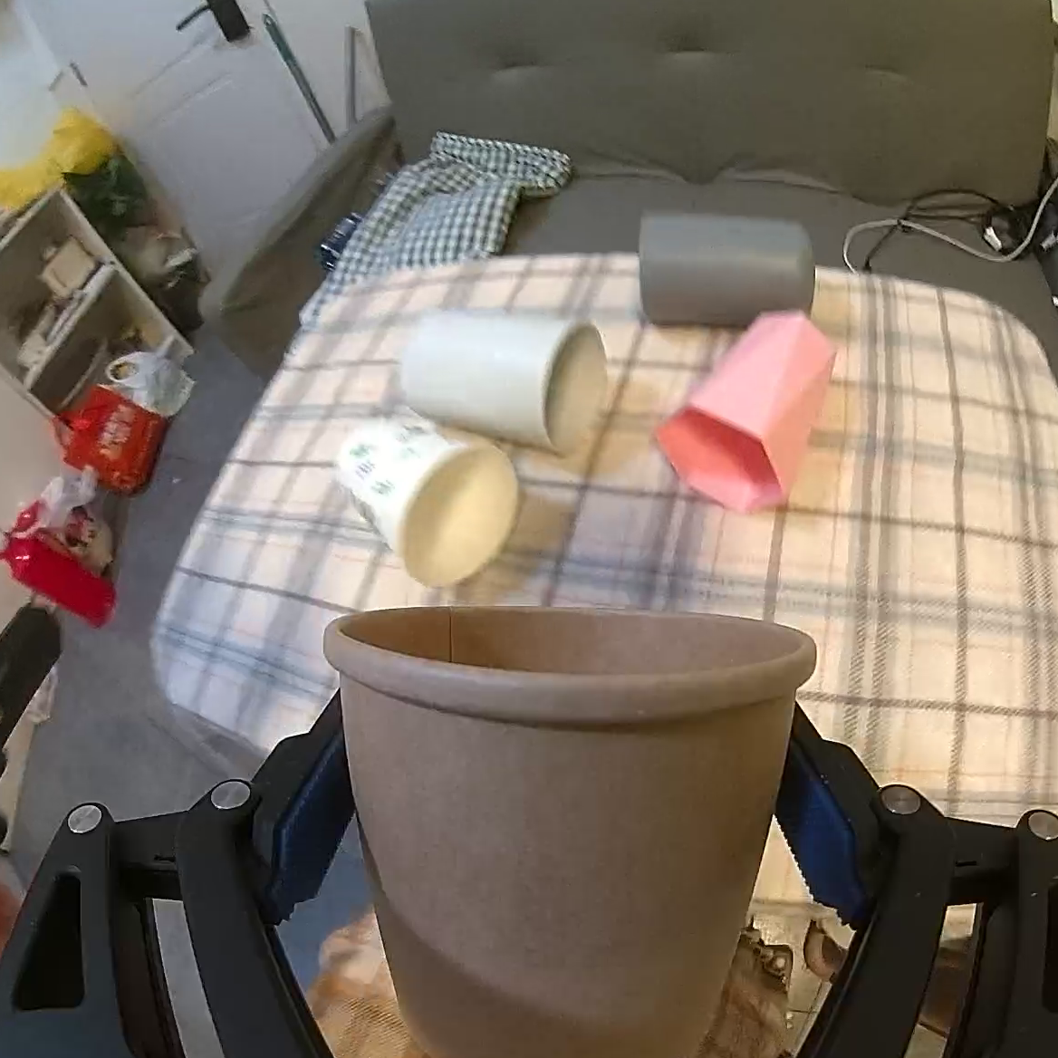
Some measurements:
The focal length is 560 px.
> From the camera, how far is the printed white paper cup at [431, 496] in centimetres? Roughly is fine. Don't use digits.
twenty-four centimetres
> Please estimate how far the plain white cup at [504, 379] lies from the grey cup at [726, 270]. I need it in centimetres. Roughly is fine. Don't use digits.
fourteen centimetres
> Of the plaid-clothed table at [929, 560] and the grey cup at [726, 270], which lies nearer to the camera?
the plaid-clothed table
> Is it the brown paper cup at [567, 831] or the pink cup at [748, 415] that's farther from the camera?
the pink cup
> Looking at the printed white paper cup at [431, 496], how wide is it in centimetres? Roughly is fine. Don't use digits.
seven centimetres
